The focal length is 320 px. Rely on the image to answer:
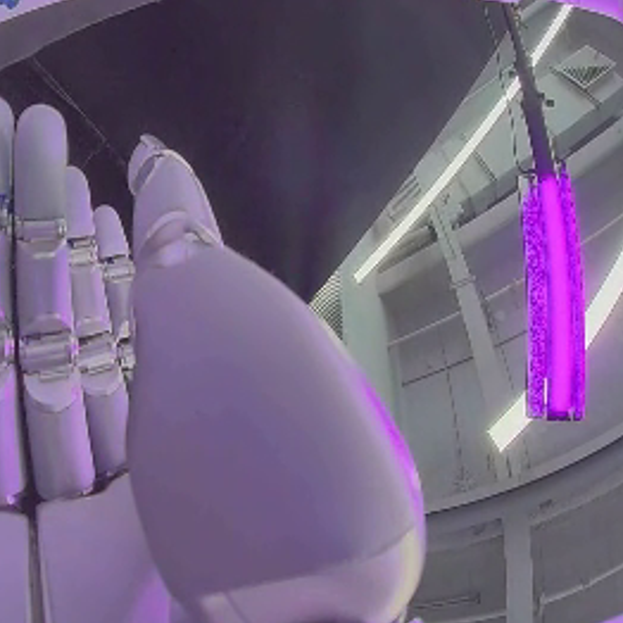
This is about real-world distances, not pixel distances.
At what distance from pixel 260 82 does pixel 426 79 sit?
2.404 ft

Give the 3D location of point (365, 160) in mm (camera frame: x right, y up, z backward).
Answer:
(242, 492, -1307)

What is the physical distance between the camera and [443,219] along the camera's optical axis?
269.6 cm

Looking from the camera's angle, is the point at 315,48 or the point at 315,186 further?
the point at 315,186

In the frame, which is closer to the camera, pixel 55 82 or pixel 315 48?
pixel 55 82

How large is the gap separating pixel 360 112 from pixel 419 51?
0.354m

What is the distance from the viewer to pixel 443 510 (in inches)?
69.17

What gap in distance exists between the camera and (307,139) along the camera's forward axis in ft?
3.889

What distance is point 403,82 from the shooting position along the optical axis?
1205 millimetres

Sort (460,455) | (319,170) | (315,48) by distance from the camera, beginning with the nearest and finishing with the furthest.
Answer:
(315,48) → (319,170) → (460,455)

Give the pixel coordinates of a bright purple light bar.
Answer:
(545,296)

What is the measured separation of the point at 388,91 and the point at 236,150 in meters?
0.656

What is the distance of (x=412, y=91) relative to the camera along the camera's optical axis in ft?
4.065

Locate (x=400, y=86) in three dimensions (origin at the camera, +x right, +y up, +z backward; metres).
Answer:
(0.410, 0.713, -1.213)

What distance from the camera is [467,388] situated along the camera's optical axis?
8.896ft

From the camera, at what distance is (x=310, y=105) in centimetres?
112.5

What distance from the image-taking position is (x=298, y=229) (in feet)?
4.466

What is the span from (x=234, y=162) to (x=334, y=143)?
405 millimetres
